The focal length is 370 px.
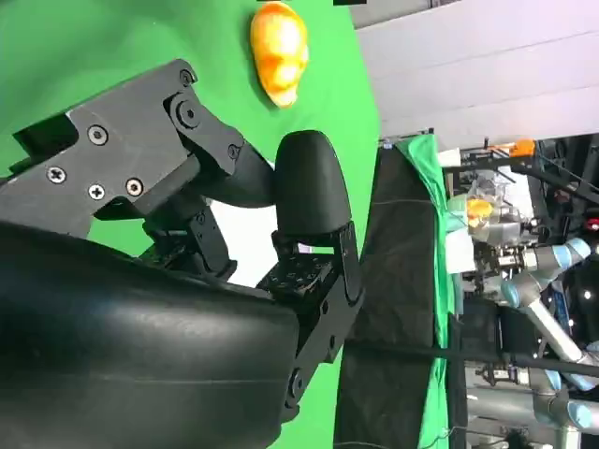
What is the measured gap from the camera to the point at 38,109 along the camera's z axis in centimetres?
18.8
